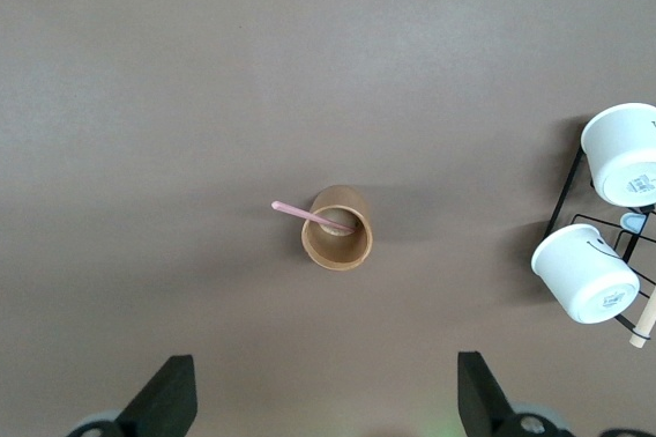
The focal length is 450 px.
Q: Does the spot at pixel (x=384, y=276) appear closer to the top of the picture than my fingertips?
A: yes
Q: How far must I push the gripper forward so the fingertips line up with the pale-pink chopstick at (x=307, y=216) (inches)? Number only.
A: 15.1
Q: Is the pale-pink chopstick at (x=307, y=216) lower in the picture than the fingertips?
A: no
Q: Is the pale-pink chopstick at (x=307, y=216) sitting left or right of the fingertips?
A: left
